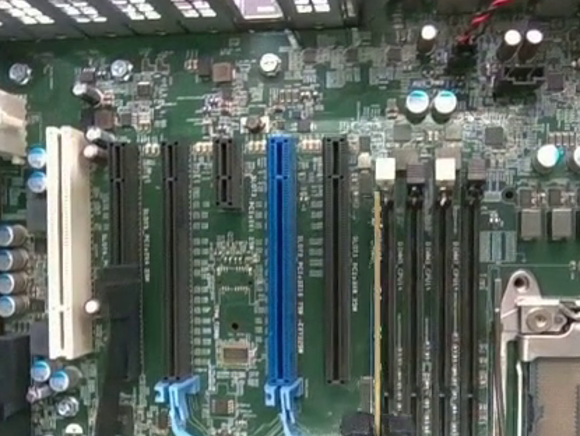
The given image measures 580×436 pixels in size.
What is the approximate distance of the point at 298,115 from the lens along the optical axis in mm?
211

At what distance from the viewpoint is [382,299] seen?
0.200 metres

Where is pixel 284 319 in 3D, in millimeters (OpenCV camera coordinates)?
(-2, 37, 198)

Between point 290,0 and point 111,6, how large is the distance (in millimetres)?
62

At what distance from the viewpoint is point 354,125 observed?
0.681ft

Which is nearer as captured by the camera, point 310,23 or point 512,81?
point 512,81

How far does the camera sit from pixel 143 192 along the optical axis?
0.222m

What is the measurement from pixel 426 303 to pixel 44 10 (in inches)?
6.72

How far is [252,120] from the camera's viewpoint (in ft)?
0.693

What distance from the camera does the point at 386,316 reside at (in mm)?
199

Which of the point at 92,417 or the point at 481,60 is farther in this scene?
the point at 92,417

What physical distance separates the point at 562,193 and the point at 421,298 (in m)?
0.064

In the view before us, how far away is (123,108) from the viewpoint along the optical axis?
0.226 m

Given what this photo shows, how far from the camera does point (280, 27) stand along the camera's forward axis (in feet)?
0.704

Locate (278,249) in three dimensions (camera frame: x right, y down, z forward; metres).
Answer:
(-0.004, 0.012, 0.204)

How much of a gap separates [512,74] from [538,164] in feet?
0.107

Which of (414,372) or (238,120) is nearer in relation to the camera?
(414,372)
